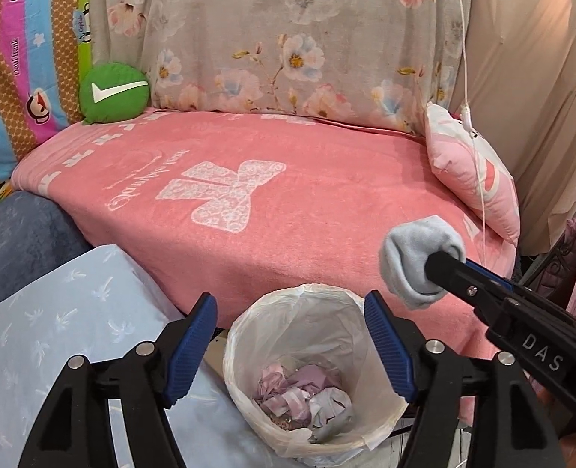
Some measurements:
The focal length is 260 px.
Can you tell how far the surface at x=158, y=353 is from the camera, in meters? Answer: 0.078 meters
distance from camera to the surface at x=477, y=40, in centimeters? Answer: 47.6 centimeters
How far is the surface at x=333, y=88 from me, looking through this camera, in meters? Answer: 0.796 meters
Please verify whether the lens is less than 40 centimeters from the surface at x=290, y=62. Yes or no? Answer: no
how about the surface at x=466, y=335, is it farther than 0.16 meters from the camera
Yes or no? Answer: yes
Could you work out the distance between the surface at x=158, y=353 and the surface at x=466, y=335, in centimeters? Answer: 48.0 centimeters
